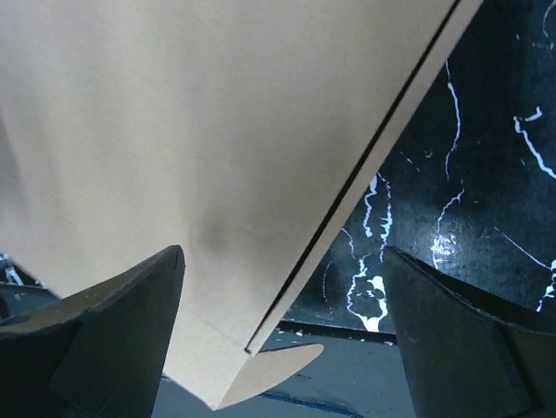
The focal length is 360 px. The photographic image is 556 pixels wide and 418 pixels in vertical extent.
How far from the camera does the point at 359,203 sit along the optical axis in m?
0.19

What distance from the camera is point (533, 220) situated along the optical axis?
16.2 cm

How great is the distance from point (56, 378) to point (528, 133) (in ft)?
0.60

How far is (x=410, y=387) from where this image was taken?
118mm

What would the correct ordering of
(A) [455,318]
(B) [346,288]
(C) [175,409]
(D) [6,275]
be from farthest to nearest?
(D) [6,275] → (C) [175,409] → (B) [346,288] → (A) [455,318]

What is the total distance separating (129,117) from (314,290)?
0.14 m

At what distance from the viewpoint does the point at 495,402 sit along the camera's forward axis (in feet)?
0.23

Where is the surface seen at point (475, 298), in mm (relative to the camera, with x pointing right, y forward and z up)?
(50, 89, -23)

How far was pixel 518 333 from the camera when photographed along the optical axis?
0.204ft

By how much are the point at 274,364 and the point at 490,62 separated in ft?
0.64

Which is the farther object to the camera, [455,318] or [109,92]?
[109,92]

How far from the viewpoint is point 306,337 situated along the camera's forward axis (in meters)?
0.23

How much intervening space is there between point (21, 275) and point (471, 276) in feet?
1.24

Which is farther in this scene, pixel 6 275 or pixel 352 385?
pixel 6 275

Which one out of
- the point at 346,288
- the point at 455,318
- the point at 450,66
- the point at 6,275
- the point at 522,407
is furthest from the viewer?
the point at 6,275

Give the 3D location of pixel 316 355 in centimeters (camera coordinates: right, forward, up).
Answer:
(2.5, 23.0, -9.4)

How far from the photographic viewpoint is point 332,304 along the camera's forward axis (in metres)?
0.22

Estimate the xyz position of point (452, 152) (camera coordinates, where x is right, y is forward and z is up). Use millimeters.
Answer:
(82, 166, 26)

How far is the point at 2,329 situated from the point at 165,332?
2.42 inches

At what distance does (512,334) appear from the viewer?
0.06 m

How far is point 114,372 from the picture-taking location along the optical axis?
0.296 ft

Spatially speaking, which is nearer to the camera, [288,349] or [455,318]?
[455,318]

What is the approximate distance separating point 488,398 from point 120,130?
0.19m
